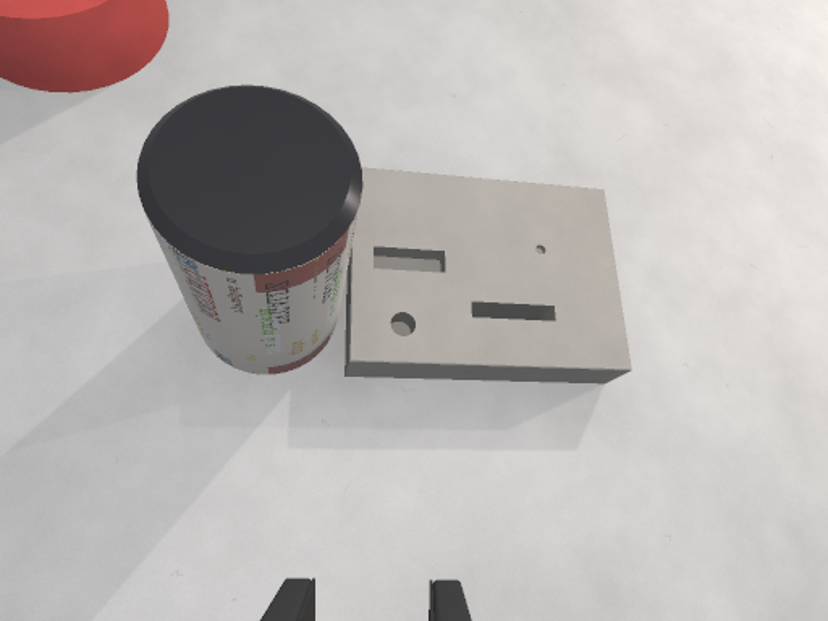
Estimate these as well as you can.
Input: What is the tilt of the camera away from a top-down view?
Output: 23 degrees
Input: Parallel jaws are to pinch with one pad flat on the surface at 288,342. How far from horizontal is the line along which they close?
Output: 0 degrees
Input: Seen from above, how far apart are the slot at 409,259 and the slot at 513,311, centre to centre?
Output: 6 centimeters
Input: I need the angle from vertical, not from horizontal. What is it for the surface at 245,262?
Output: 45 degrees
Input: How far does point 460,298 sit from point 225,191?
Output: 13 centimeters
